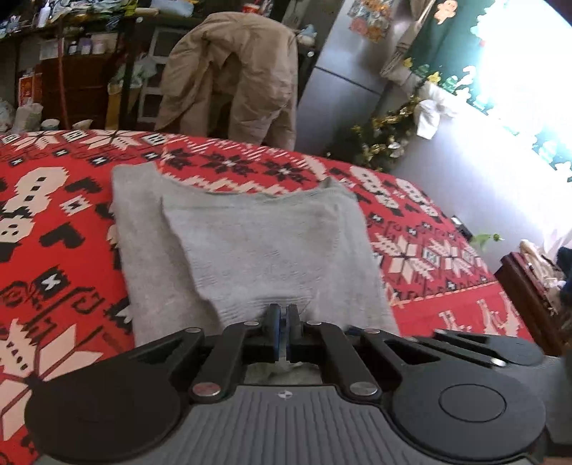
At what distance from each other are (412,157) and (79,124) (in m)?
1.92

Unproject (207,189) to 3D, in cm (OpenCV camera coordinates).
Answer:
(-8.6, -6.6, 28.0)

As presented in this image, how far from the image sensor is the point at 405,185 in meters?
0.54

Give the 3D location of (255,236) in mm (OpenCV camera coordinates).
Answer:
(-26, -11, 219)

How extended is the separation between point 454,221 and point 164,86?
1371mm

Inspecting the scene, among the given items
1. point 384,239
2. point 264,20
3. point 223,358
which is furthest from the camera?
point 264,20

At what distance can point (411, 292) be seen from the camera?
27.1 cm

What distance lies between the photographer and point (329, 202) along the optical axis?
11.49 inches

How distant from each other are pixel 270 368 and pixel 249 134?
0.98 meters

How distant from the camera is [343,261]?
23.0 centimetres

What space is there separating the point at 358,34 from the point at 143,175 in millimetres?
1520

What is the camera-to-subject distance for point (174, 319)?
14.7 centimetres

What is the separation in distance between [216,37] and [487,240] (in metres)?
1.34

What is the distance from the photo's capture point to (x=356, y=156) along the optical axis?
4.626ft

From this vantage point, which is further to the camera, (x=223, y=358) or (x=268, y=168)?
(x=268, y=168)

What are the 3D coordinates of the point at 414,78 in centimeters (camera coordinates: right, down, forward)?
(72.3, -96.4, 114.8)

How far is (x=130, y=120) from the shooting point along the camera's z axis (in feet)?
4.10

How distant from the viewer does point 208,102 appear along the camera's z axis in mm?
901

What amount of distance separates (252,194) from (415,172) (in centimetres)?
132.8

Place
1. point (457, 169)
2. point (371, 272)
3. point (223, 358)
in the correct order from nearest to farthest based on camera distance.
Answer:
point (223, 358) < point (371, 272) < point (457, 169)

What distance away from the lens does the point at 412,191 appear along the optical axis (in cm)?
52.4

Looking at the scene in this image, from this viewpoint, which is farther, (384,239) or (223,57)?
(223,57)

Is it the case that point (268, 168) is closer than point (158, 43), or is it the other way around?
point (268, 168)
